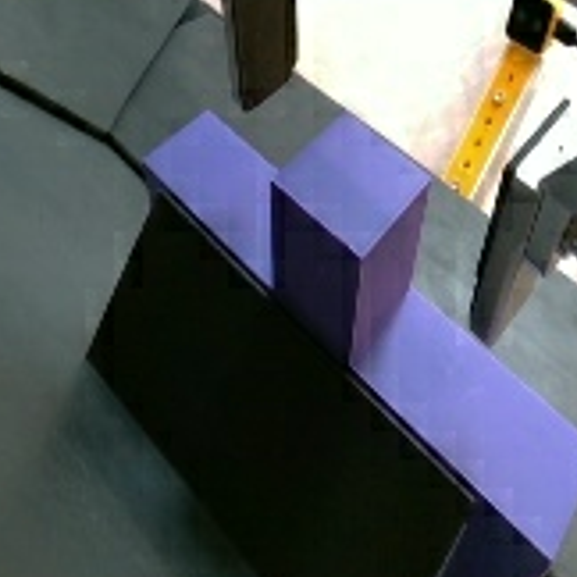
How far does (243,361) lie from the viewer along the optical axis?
16.3 centimetres

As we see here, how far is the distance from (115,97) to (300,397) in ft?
1.416

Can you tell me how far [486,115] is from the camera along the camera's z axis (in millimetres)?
549

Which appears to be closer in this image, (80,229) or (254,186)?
(254,186)

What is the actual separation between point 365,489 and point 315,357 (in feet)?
0.097

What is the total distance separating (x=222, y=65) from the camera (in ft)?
1.905

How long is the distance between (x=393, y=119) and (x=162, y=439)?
1.663 feet

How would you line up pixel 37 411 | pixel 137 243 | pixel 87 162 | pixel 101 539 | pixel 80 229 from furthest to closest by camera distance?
pixel 87 162 → pixel 80 229 → pixel 137 243 → pixel 37 411 → pixel 101 539

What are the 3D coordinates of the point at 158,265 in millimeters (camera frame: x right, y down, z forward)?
(-41, -5, 179)

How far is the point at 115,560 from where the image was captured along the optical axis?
4.93 inches

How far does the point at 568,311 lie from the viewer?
42.8cm

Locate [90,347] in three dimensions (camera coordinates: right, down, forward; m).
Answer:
(-0.064, 0.014, 0.188)

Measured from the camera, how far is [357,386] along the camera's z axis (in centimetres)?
14.9

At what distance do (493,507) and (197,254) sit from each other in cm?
10.0

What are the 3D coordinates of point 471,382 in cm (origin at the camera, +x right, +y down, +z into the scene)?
(5.1, 2.0, 15.1)

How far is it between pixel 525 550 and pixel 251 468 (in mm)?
74

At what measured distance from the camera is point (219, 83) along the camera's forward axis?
56.4 cm

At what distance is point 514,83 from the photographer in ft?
1.756

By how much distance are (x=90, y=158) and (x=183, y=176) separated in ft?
0.893

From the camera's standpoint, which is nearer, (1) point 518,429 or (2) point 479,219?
(1) point 518,429

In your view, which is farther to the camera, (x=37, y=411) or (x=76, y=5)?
(x=76, y=5)

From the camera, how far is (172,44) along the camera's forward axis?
1.963 feet

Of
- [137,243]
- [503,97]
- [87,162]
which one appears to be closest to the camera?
[137,243]
